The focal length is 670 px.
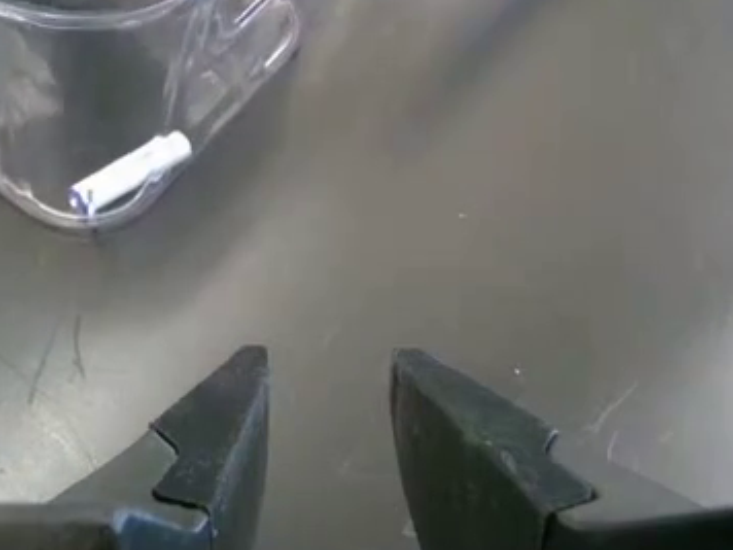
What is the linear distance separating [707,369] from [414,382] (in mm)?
223

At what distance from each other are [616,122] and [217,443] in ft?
0.978

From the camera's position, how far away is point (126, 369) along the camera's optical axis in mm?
201

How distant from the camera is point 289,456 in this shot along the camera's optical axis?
208 millimetres

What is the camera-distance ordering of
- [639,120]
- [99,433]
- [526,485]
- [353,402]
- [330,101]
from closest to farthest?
1. [526,485]
2. [99,433]
3. [353,402]
4. [330,101]
5. [639,120]

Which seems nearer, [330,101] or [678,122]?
[330,101]

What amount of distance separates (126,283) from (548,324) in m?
0.155

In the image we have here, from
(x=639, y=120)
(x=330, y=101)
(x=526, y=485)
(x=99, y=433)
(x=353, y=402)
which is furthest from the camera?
(x=639, y=120)

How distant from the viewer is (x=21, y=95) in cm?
22.4

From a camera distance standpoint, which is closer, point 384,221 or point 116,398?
point 116,398

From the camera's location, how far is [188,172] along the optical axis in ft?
0.777

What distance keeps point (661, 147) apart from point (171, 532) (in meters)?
0.326

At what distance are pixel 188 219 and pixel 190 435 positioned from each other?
16.9 cm

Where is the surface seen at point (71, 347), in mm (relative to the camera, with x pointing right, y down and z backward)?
(-92, 23, -197)

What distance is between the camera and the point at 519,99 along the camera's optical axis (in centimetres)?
31.0

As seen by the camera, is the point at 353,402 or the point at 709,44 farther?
the point at 709,44

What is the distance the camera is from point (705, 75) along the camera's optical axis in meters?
0.361

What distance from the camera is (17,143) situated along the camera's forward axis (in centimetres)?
21.7

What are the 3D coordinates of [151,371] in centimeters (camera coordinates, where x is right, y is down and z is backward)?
(-6.8, 3.1, -20.3)

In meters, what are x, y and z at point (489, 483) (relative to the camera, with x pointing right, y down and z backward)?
(0.012, 0.021, -0.071)

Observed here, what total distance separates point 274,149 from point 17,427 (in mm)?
135

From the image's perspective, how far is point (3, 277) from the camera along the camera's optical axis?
198 mm

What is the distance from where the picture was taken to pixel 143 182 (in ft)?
0.728
